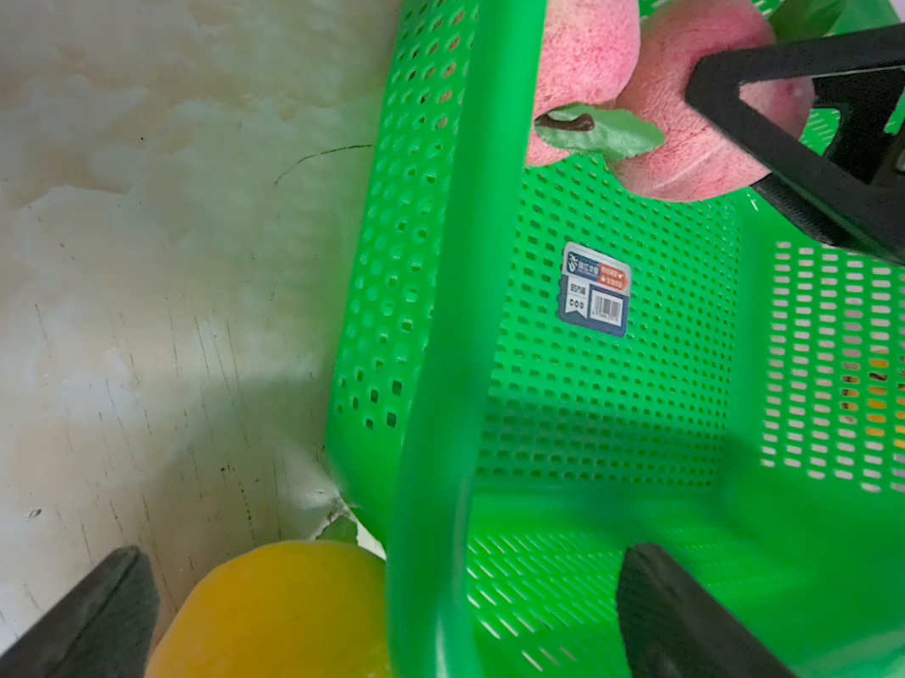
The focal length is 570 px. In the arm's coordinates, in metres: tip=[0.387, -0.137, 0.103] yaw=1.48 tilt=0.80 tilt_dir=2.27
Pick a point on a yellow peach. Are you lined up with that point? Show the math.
Yellow peach: at (273, 669)
Going straight down, the gripper lands at: (365, 575)
Error right in the picture ≈ -0.002 m
Error up in the picture ≈ -0.028 m
Picture right, in the arm's axes = (cos(yaw), sin(yaw)) = (cos(1.48), sin(1.48)) = (0.091, 0.996)
Picture up, in the arm's axes = (-sin(yaw), cos(yaw)) = (-0.996, 0.091)
Move = error right · picture right + error up · picture up = -0.002 · (0.091, 0.996) + (-0.028) · (-0.996, 0.091) = (0.028, -0.005) m
Goal = tip + move = (0.387, -0.137) + (0.028, -0.005) = (0.415, -0.142) m
Length of the move = √(0.028² + (-0.005)²) = 0.028 m
Lined up (within 0.02 m)? 0.028 ≥ 0.02, so no
